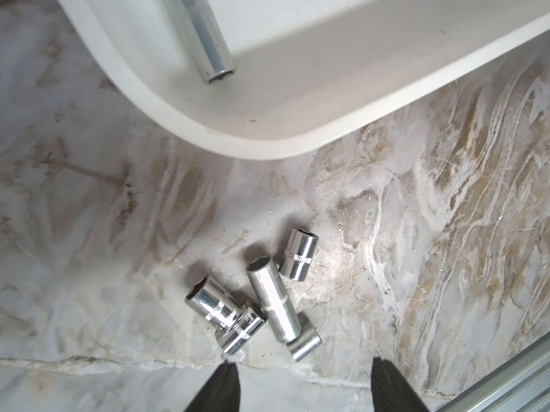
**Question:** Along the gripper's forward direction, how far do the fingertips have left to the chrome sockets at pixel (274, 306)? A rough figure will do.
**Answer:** ~6 centimeters.

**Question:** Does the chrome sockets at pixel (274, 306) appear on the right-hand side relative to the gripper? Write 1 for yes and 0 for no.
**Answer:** 0

